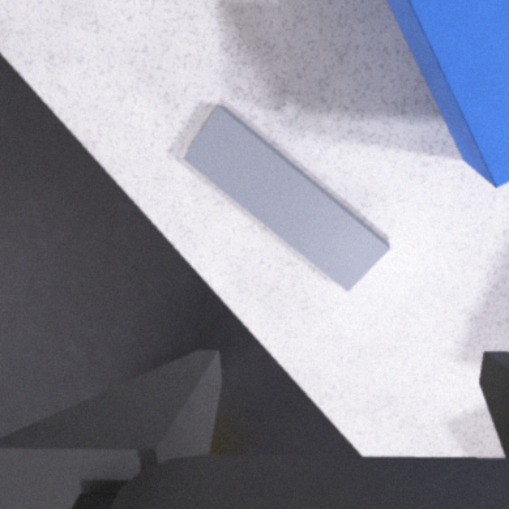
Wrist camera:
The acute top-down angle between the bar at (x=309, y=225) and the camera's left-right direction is 37°.
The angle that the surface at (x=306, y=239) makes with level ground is 0°.
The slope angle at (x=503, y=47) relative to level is 0°.
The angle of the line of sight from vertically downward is 24°.
